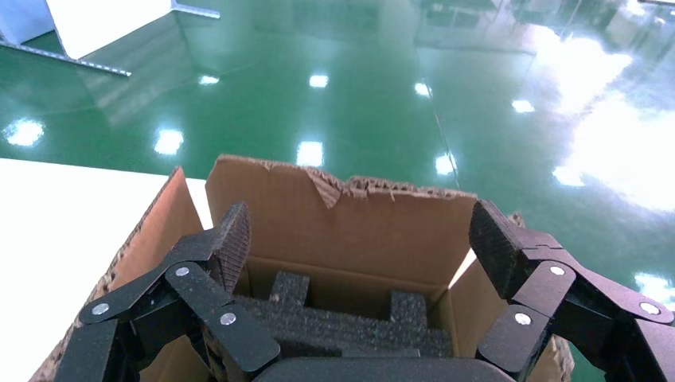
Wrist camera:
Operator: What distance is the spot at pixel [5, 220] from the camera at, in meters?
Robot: around 0.46 m
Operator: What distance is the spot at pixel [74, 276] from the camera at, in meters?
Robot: around 0.42 m
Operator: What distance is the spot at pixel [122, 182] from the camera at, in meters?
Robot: around 0.51 m
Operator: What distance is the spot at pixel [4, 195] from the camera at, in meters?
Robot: around 0.48 m
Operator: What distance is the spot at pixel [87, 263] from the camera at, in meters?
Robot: around 0.43 m
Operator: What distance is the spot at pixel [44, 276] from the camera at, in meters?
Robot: around 0.41 m
